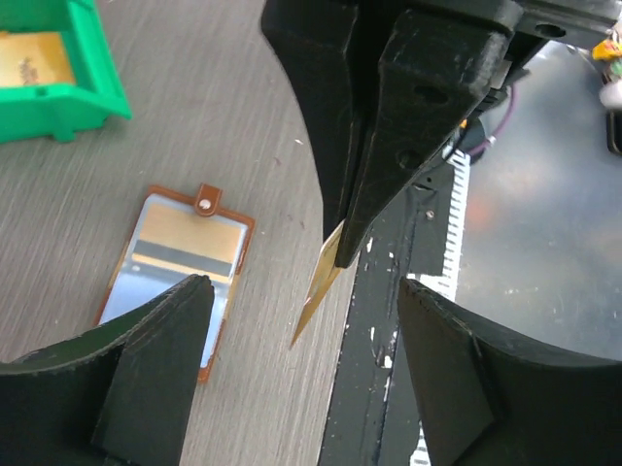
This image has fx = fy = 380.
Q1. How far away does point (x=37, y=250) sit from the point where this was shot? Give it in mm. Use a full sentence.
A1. The distance from the camera to point (x=37, y=250) is 312 millimeters.

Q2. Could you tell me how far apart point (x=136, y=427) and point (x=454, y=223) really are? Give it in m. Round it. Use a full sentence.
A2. The distance from point (x=136, y=427) to point (x=454, y=223) is 0.44 meters.

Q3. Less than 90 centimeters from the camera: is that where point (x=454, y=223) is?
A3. yes

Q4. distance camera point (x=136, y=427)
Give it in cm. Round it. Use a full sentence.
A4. The camera sees point (x=136, y=427) at a depth of 8 centimeters.

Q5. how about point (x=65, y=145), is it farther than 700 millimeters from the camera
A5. no

